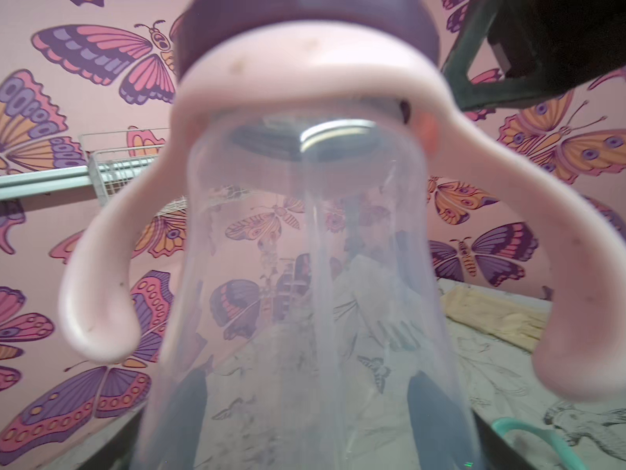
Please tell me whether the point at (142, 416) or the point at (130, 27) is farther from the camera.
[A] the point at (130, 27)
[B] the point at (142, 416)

[A]

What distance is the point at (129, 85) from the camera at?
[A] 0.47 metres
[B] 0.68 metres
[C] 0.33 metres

[A]

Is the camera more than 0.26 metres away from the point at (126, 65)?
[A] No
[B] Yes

[B]

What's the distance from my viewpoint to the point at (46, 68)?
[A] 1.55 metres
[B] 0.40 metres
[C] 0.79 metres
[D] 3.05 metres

[B]

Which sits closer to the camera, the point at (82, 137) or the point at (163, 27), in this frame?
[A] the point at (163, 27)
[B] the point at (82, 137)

[B]

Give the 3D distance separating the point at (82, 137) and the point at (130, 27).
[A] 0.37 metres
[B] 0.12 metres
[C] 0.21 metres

[C]

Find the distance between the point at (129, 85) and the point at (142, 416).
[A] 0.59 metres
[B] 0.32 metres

[A]

